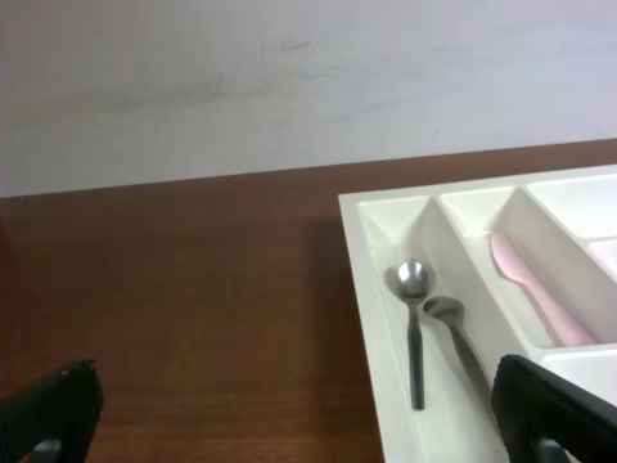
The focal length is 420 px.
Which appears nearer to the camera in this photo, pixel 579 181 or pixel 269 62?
pixel 579 181

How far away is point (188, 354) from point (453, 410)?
0.201 meters

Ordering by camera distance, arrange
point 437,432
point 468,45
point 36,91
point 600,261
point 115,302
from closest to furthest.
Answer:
point 437,432
point 600,261
point 115,302
point 468,45
point 36,91

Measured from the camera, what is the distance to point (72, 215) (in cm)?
58.2

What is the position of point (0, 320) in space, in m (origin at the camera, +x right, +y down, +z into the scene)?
(-0.301, 0.087, 0.397)

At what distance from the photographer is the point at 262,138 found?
60.7cm

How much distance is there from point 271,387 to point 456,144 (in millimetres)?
454

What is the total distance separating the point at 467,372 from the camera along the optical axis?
0.951ft

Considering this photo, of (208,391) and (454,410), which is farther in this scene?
(208,391)

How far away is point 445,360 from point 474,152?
1.288ft

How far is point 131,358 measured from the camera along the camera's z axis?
0.336 metres

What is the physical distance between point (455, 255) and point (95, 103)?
53.1 cm

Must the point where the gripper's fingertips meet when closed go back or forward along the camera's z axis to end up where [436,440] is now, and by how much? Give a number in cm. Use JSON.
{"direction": "forward", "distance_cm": 15.6}

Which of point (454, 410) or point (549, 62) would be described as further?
point (549, 62)

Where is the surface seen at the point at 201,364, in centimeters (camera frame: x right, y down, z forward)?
(-8.4, 10.4, 32.3)

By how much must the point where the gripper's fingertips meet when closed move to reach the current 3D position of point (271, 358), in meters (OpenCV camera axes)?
(-0.025, 0.064, 0.225)

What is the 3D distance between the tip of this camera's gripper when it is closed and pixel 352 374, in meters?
0.219

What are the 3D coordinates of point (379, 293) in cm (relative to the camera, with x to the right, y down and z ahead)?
(5.0, 4.4, 29.3)

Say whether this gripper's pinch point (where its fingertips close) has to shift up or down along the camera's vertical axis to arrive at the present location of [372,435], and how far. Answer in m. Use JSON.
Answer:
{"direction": "down", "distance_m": 0.093}

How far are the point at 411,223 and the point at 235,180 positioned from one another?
11.62 inches

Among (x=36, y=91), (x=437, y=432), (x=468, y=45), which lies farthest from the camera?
(x=36, y=91)

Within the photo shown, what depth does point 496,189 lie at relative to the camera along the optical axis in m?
0.405

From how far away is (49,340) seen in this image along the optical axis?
1.200 feet

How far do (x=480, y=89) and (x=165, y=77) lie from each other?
428mm

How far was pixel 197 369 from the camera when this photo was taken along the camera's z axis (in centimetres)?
31.8

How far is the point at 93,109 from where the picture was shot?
1.948ft

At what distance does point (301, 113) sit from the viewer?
0.588 m
